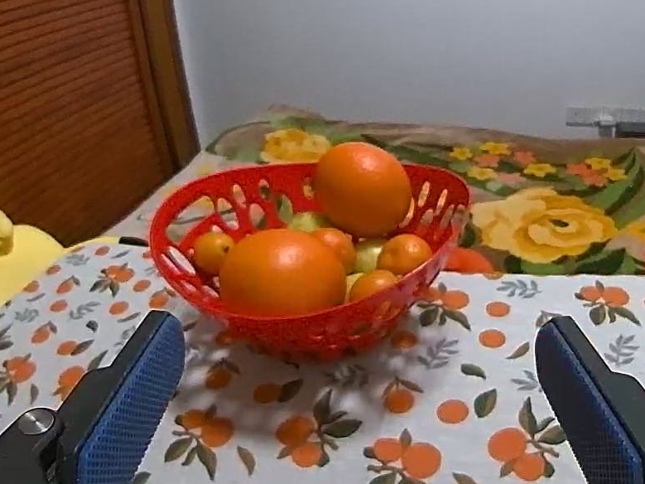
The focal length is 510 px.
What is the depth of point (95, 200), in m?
1.16
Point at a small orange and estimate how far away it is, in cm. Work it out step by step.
Position in the image: (362, 186)
Edges: (314, 189), (411, 189)
Size in the image = 411 - 314 = 97 px
Real size ≈ 8.2 cm
Distance = focal length × real size / size in the image = 510 × 8.2 / 97 = 43.1 cm
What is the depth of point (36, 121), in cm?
96.6
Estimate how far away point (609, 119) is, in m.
2.07
